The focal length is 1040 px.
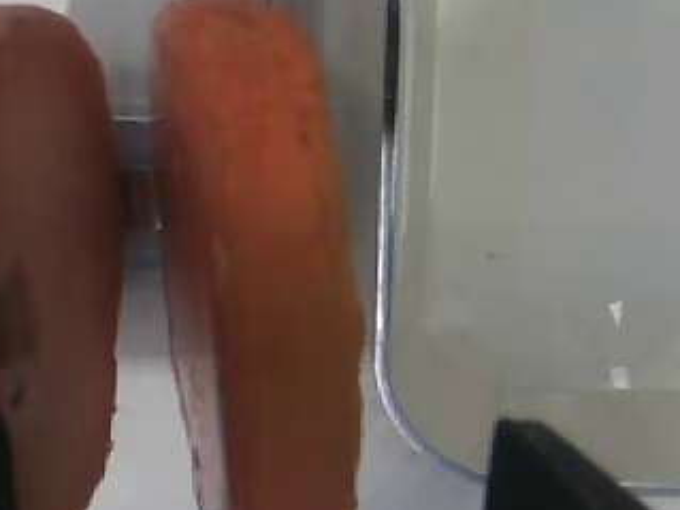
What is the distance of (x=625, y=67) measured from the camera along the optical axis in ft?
0.688

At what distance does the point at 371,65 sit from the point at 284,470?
10.1 centimetres

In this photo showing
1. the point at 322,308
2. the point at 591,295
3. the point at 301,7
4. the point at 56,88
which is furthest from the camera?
the point at 591,295

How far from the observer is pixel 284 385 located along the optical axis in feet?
0.420

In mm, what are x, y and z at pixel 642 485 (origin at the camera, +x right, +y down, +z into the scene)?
(60, 46, 218)

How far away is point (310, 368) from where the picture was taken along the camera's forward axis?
0.421ft

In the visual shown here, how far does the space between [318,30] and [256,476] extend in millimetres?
103

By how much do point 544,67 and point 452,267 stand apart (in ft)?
0.151

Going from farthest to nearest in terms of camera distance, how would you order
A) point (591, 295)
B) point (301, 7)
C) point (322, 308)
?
point (591, 295)
point (301, 7)
point (322, 308)

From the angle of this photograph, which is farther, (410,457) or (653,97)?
(410,457)

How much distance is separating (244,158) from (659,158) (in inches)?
4.57

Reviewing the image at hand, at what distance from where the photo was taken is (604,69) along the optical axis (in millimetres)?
210

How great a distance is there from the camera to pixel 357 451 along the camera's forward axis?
0.137m

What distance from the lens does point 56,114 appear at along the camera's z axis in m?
0.165

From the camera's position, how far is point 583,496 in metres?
0.100

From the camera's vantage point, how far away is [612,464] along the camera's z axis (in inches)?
8.73

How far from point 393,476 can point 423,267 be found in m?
0.054

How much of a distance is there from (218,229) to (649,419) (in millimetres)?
136

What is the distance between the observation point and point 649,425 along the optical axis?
23.0 cm

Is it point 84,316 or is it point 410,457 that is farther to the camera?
point 410,457

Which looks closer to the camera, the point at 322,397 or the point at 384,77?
the point at 322,397

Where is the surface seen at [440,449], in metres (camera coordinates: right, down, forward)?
(0.020, 0.040, 0.218)

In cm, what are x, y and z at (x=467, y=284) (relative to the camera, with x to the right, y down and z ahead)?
(2.7, 0.6, 22.8)
